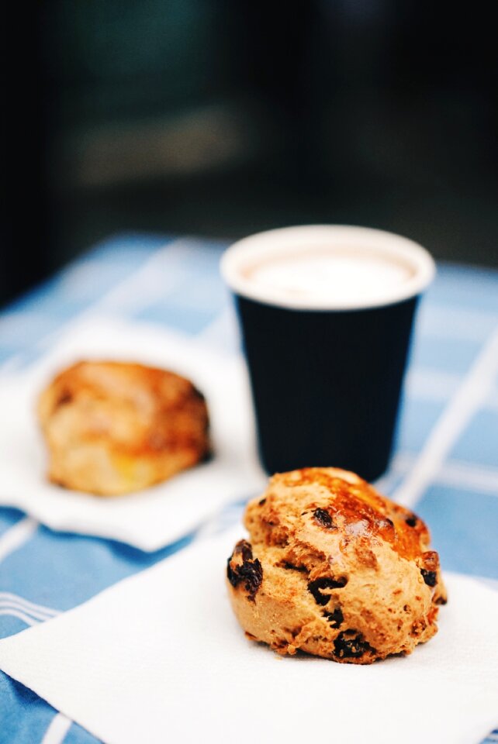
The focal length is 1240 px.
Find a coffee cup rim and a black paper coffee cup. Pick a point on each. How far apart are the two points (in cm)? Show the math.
Coffee cup rim: at (326, 240), depth ≈ 49.0 cm
Black paper coffee cup: at (326, 339), depth ≈ 44.1 cm
Gap across the image ≈ 4.1 cm
Depth gap = 49.0 − 44.1 = 4.9 cm
Straight-line distance = √(gap across the image² + depth gap²) = √(4.1² + 4.9²) = 6.4 cm
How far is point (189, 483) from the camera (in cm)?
46.4
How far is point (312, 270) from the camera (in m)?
0.474
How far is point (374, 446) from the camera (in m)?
0.464
